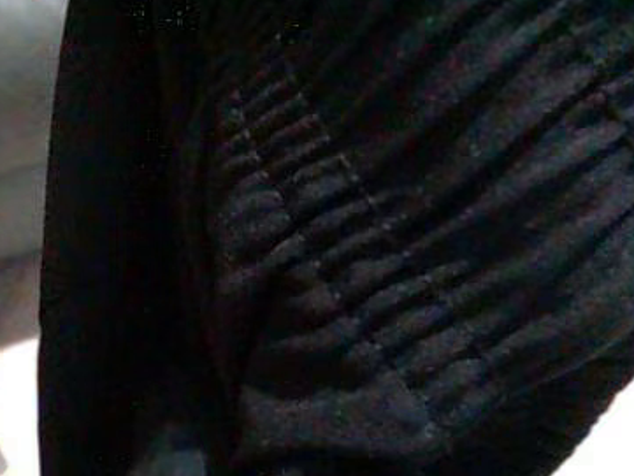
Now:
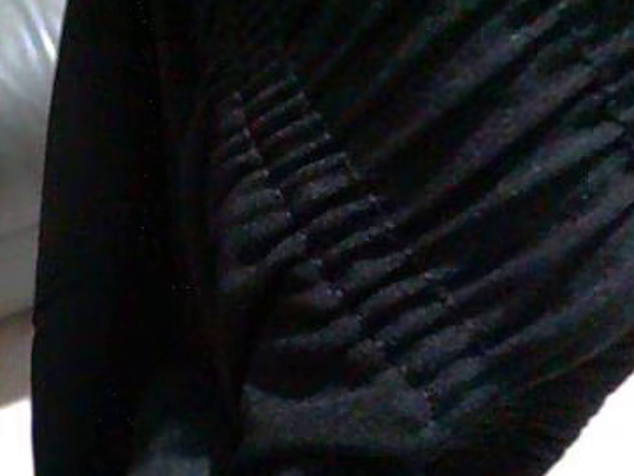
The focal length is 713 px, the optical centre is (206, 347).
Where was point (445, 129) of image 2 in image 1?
on the gripper
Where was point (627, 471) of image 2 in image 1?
out of view
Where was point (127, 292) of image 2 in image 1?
moved
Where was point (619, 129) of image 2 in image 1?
on the gripper
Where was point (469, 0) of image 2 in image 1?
on the gripper
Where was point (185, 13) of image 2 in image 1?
on the gripper
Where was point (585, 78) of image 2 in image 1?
on the gripper
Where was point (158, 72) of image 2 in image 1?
on the gripper
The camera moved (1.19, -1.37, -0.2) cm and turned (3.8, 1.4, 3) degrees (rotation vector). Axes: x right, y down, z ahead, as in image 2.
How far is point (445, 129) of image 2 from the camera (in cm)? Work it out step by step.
In image 1: it moves with the camera, so can't triangulate
Depth ≈ 6.2 cm
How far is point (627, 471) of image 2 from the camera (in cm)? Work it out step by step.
In image 1: out of view, so can't triangulate
Depth ≈ 79.5 cm
